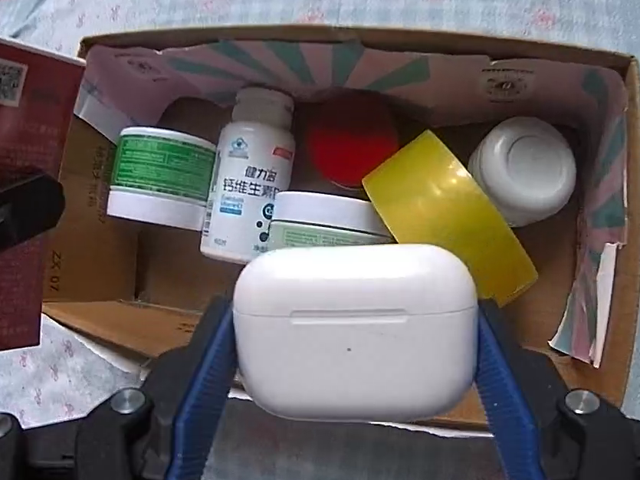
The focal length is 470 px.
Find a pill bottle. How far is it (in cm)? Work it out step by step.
Pixel: (245, 172)
Edge pixels: (236, 263), (267, 89)
Span in pixels = sqrt((267 - 236)**2 + (263 - 89)**2) = 177 px
Real span ~ 10.6 cm
Distance = focal length * real span / span in pixels = 470 * 10.6 / 177 = 28.1 cm
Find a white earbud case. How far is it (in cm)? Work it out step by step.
Pixel: (356, 330)
Edge pixels: (235, 332), (477, 332)
Span in pixels = 477 - 235 = 242 px
Real span ~ 5.3 cm
Distance = focal length * real span / span in pixels = 470 * 5.3 / 242 = 10.3 cm
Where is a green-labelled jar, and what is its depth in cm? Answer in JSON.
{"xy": [162, 172], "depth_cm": 26.0}
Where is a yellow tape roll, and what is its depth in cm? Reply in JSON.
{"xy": [444, 216], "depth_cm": 19.2}
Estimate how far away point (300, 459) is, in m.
0.275
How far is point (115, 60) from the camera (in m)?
0.268
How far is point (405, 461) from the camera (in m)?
0.261
